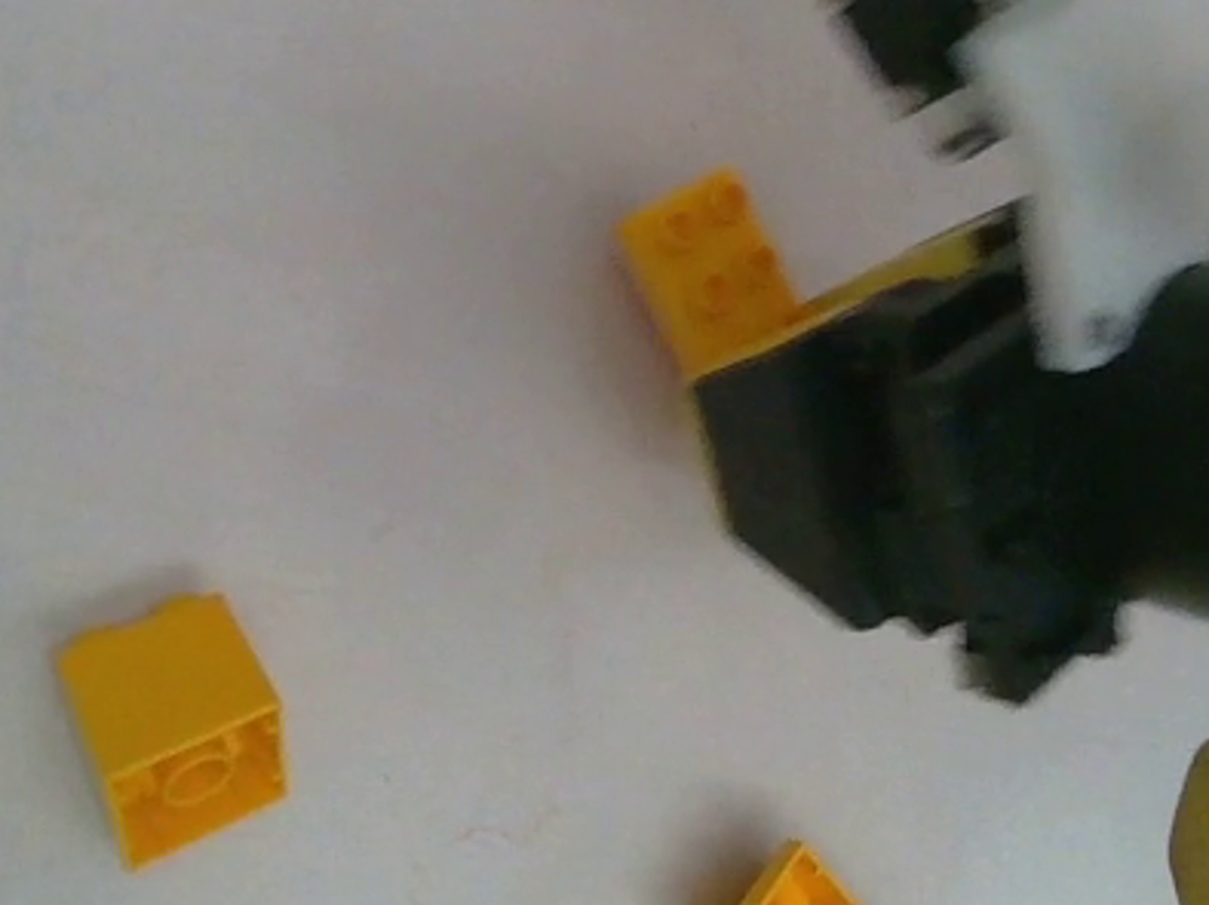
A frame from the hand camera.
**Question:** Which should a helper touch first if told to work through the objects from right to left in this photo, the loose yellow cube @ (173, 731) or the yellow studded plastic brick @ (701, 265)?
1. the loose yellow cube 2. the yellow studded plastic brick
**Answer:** 2.

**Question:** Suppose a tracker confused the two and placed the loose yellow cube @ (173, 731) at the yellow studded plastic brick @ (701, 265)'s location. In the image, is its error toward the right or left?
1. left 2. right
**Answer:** 2.

